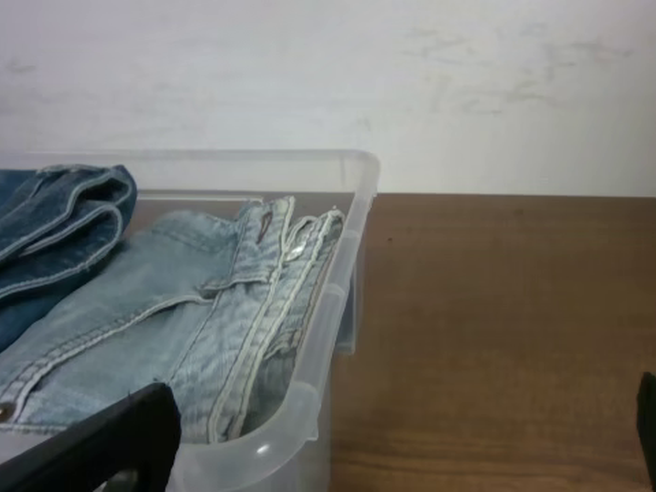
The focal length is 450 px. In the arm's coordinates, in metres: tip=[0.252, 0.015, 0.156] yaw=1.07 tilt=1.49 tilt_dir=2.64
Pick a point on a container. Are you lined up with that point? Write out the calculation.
Container: at (275, 459)
Going straight down, the gripper lands: below the image
Gap right in the image: about -0.032 m
Gap up in the image: about 0.013 m
Image right, in the arm's axes = (cos(yaw), sin(yaw)) = (cos(1.07), sin(1.07)) = (0.480, 0.877)
Image up, in the arm's axes = (-sin(yaw), cos(yaw)) = (-0.877, 0.480)
Move = gap right * image right + gap up * image up = -0.032 * (0.480, 0.877) + 0.013 * (-0.877, 0.480) = (-0.027, -0.022) m
New position = tip + move = (0.252, 0.015) + (-0.027, -0.022) = (0.225, -0.007) m
Length of the move = sqrt((-0.027)^2 + (-0.022)^2) = 0.035 m
Lined up (within 0.02 m)? 0.035 >= 0.02, so no
